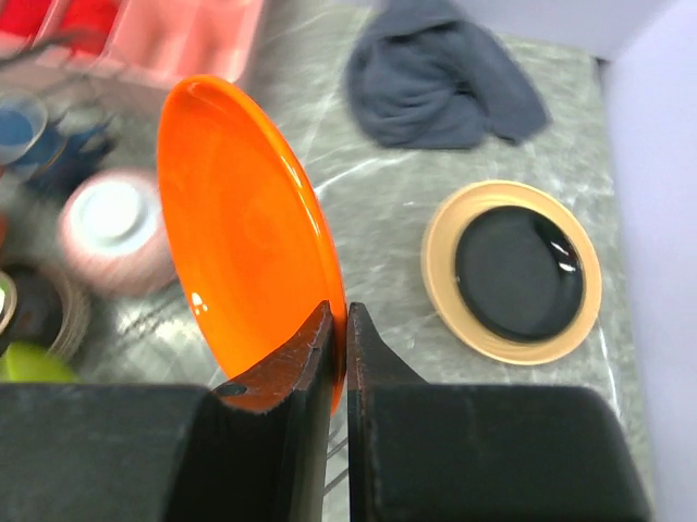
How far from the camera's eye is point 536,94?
53.2 cm

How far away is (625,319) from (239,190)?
47.6 centimetres

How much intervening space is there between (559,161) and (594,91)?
0.14 metres

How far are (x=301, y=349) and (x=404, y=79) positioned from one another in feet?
1.48

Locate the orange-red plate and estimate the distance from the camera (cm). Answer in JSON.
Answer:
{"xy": [245, 234], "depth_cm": 20.2}

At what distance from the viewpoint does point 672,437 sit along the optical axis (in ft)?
1.48

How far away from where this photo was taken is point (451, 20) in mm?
469

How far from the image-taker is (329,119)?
49.4cm

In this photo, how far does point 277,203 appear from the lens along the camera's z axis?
0.579 feet

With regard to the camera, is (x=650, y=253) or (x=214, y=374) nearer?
(x=214, y=374)

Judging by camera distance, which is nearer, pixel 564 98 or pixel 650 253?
pixel 650 253

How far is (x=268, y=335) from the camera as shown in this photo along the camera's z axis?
0.21 m

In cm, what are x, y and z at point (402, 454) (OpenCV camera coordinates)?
(0.3, 1.4, 3.1)

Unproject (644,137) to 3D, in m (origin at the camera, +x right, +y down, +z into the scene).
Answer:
(0.365, -0.154, 0.539)

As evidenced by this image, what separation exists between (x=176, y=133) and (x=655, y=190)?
1.784 ft

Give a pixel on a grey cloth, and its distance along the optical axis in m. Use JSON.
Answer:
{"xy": [447, 71], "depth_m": 0.489}

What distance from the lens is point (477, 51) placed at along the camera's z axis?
48.7cm

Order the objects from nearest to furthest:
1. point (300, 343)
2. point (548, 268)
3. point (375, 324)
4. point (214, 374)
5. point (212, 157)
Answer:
point (300, 343)
point (212, 157)
point (214, 374)
point (375, 324)
point (548, 268)

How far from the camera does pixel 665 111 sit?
51.2cm
